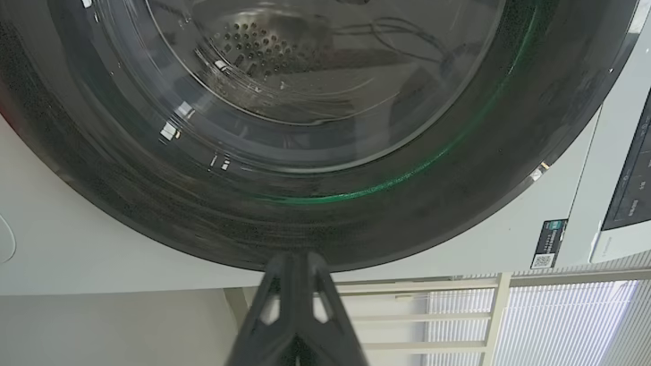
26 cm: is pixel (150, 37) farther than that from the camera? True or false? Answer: True
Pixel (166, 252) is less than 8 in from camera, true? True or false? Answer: False
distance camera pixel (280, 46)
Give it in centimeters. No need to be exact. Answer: 36 cm
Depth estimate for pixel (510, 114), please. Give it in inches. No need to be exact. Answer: 13 in
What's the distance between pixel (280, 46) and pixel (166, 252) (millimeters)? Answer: 240 mm
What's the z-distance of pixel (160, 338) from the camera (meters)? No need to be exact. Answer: 1.05 m
